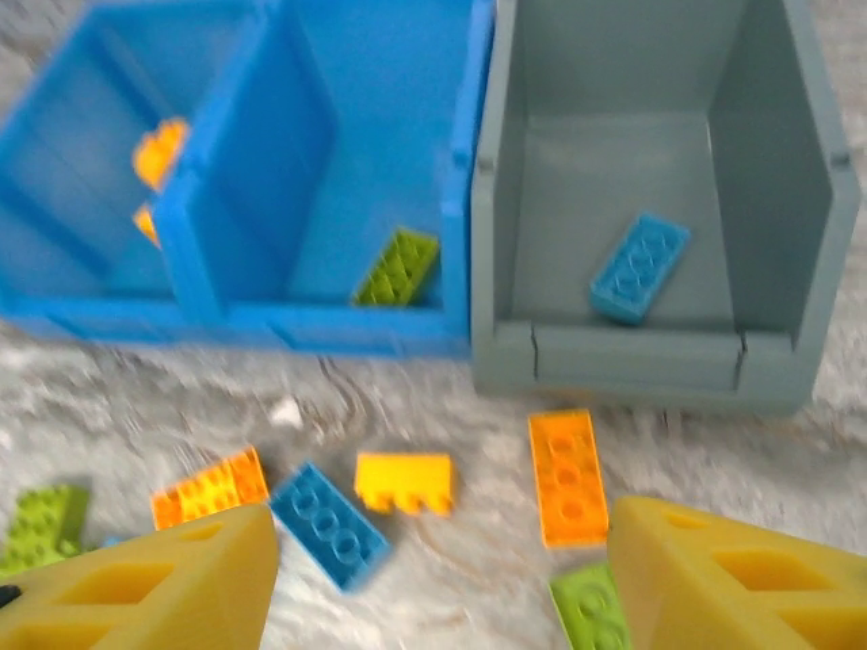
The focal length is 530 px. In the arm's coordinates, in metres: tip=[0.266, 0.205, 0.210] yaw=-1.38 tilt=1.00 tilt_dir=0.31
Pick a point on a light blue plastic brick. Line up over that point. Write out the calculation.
Light blue plastic brick: at (327, 524)
Spot straight below the gripper: (517, 600)
Offset right in the image ~ -0.092 m
Offset up in the image ~ 0.037 m
Image right, in the arm's axes = (cos(yaw), sin(yaw)) = (cos(-1.38), sin(-1.38)) = (0.190, -0.982)
Image up, in the arm's axes = (-sin(yaw), cos(yaw)) = (0.982, 0.190)
Move = offset right * image right + offset up * image up = -0.092 * (0.190, -0.982) + 0.037 * (0.982, 0.190) = (0.019, 0.097) m
Target = tip + move = (0.266, 0.205) + (0.019, 0.097) = (0.285, 0.302) m
Distance to move = sqrt(0.019**2 + 0.097**2) = 0.099 m
Lined up to begin with (within 0.02 m)? 0.099 >= 0.02, so no
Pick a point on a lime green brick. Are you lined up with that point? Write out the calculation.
Lime green brick: at (393, 285)
Spot straight below the gripper: (517, 600)
Offset right in the image ~ -0.056 m
Offset up in the image ~ 0.174 m
Image right, in the arm's axes = (cos(yaw), sin(yaw)) = (cos(-1.38), sin(-1.38)) = (0.190, -0.982)
Image up, in the arm's axes = (-sin(yaw), cos(yaw)) = (0.982, 0.190)
Move = offset right * image right + offset up * image up = -0.056 * (0.190, -0.982) + 0.174 * (0.982, 0.190) = (0.160, 0.088) m
Target = tip + move = (0.266, 0.205) + (0.160, 0.088) = (0.426, 0.293) m
Distance to move = sqrt(0.160**2 + 0.088**2) = 0.183 m
Lined up (within 0.02 m)? 0.183 >= 0.02, so no
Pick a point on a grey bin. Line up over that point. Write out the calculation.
Grey bin: at (691, 114)
Spot straight below the gripper: (517, 600)
Offset right in the image ~ 0.155 m
Offset up in the image ~ 0.303 m
Image right, in the arm's axes = (cos(yaw), sin(yaw)) = (cos(-1.38), sin(-1.38)) = (0.190, -0.982)
Image up, in the arm's axes = (-sin(yaw), cos(yaw)) = (0.982, 0.190)
Move = offset right * image right + offset up * image up = 0.155 * (0.190, -0.982) + 0.303 * (0.982, 0.190) = (0.327, -0.095) m
Target = tip + move = (0.266, 0.205) + (0.327, -0.095) = (0.593, 0.110) m
Distance to move = sqrt(0.327**2 + (-0.095)**2) = 0.341 m
Lined up to begin with (within 0.02 m)? 0.341 >= 0.02, so no
